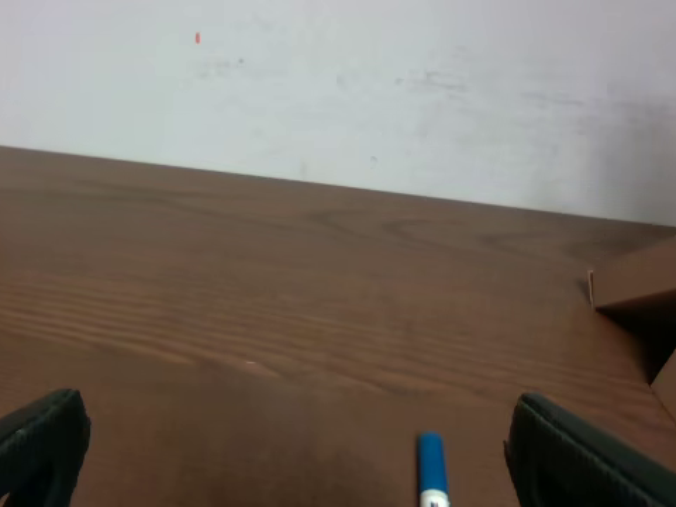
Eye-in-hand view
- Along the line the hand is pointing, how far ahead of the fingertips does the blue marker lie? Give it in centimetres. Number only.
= 10.2
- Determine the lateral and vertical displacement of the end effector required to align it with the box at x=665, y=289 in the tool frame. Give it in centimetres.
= 27.7 right / 10.0 down
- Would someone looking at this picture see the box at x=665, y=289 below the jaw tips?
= No.
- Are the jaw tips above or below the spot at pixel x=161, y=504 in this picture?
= Above.
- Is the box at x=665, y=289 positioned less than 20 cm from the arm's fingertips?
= No.
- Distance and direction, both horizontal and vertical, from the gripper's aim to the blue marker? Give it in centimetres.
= 7.9 right / 15.3 down
